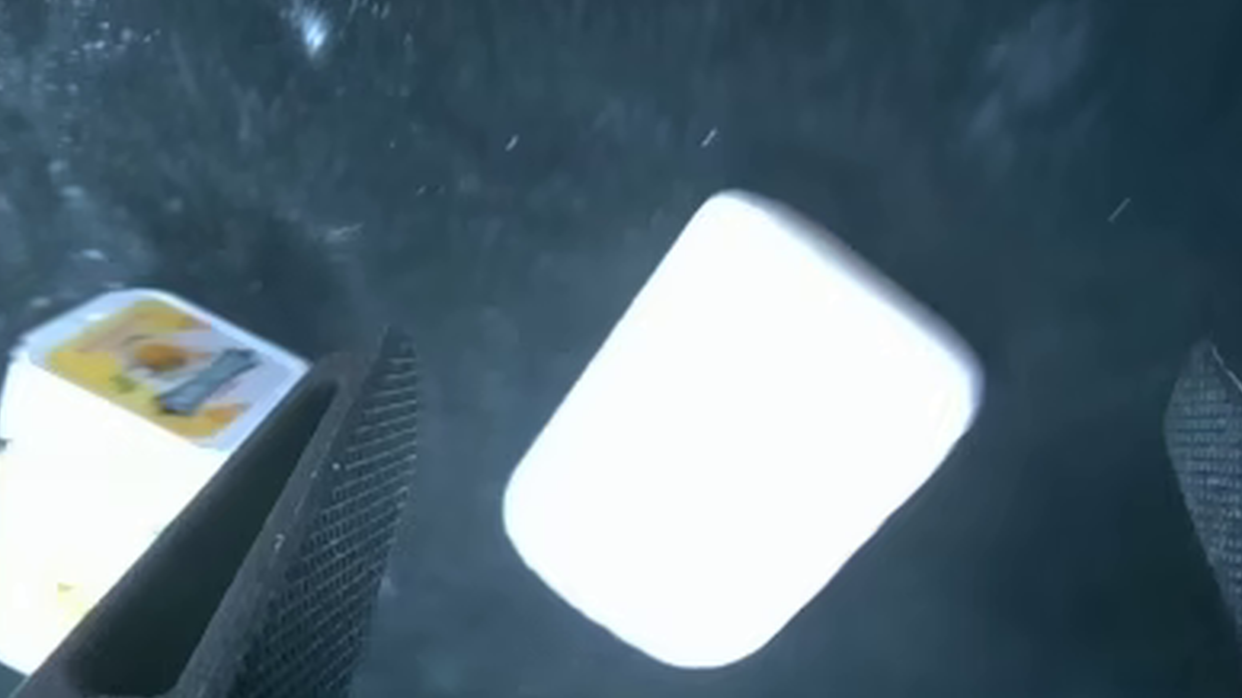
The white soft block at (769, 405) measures 0.059m across.
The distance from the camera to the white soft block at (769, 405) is 0.183m.
